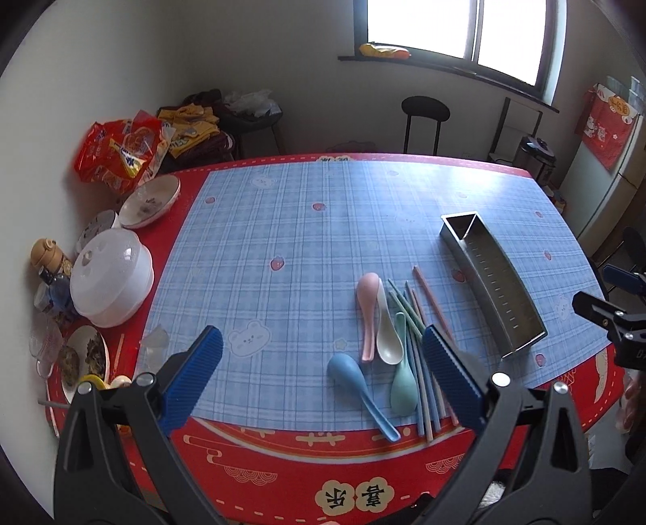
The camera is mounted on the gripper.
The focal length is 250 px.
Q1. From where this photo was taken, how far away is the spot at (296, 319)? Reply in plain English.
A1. Depth: 14.5 inches.

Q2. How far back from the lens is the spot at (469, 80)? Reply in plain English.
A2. Roughly 36.7 inches.

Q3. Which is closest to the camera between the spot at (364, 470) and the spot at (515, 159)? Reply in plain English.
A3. The spot at (364, 470) is nearer.

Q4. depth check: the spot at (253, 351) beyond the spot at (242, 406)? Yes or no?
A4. Yes.

